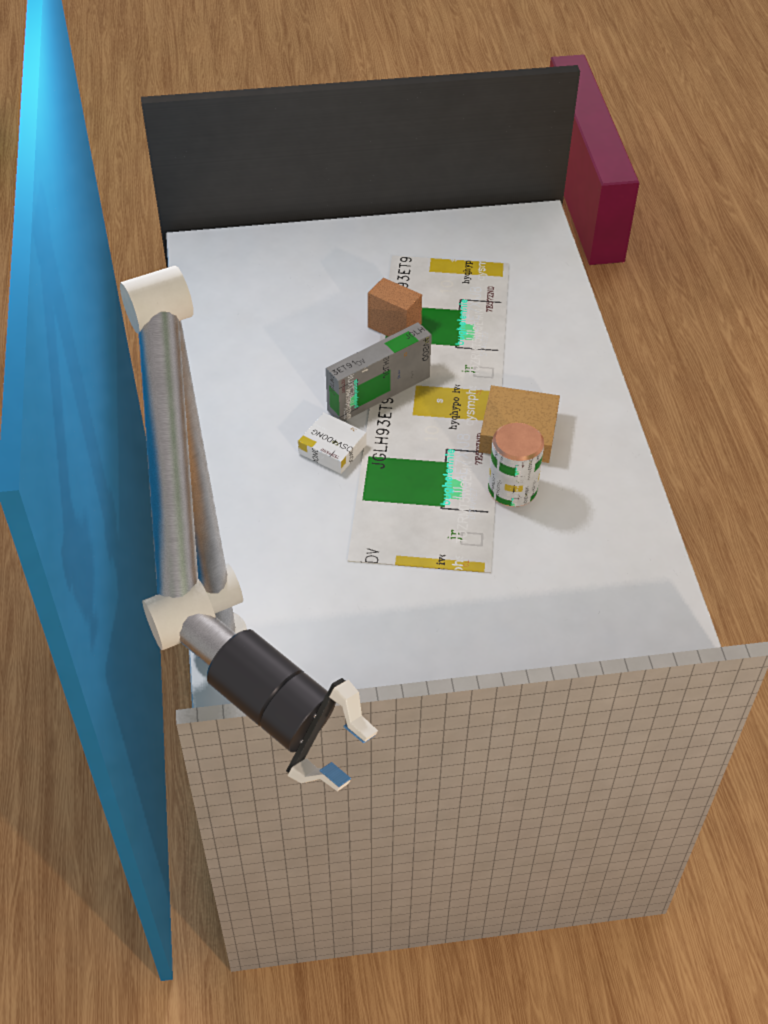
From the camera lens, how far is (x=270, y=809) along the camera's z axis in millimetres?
1786

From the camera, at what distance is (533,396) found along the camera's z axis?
6.757 ft

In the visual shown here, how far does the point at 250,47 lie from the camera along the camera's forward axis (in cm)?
399.1

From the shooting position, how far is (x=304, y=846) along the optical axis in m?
1.884

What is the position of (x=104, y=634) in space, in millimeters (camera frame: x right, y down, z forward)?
(-370, 162, 1760)

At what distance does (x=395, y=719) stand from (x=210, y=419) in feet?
2.154

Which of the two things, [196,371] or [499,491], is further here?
[196,371]

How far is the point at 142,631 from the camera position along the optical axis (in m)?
2.280

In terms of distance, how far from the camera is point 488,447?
2.025 m

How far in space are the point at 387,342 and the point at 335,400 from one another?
121 millimetres

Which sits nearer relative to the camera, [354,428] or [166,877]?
[354,428]

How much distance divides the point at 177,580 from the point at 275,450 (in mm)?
713

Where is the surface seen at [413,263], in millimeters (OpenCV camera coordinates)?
(52, -434, 2323)

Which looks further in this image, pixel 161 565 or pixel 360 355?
pixel 360 355

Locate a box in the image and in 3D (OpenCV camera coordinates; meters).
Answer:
(392,307), at (0.014, -0.331, 2.148)

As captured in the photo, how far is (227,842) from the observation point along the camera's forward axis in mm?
1842

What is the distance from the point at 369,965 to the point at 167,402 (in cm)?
122.5

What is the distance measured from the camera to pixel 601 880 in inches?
83.51
